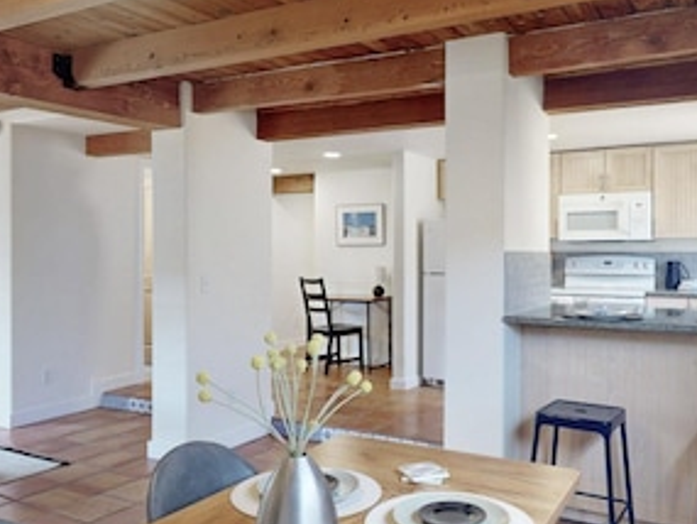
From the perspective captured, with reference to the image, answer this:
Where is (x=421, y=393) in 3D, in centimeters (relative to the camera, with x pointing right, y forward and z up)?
(60, 669, -115)

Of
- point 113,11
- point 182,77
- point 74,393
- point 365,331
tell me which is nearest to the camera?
point 113,11

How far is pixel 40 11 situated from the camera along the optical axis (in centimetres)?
254

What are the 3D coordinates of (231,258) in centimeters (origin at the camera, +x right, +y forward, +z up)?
(-84, 508, 3)

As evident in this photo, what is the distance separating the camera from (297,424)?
1536 mm

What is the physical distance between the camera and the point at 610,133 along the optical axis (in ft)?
20.8

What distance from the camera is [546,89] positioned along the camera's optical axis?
4.39m

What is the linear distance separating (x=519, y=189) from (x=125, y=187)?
369 cm

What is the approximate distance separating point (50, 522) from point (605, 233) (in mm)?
5233

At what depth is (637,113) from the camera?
18.2 ft

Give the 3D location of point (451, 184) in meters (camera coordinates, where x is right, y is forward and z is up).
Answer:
(0.49, 3.80, 0.39)

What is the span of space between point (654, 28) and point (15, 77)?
306cm

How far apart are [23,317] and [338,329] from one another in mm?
3451

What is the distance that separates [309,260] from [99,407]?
359 centimetres

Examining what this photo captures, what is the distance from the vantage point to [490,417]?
372 centimetres

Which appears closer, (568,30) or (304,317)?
(568,30)

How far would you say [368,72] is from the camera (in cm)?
412

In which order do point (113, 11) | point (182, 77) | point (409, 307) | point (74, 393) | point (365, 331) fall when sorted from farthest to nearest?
1. point (365, 331)
2. point (409, 307)
3. point (74, 393)
4. point (182, 77)
5. point (113, 11)

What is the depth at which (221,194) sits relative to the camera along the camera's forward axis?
496 cm

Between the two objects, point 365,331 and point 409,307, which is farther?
point 365,331

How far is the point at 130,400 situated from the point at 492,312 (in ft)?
11.2

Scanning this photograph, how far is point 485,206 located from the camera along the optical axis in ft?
12.1

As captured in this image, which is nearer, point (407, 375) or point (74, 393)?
point (74, 393)
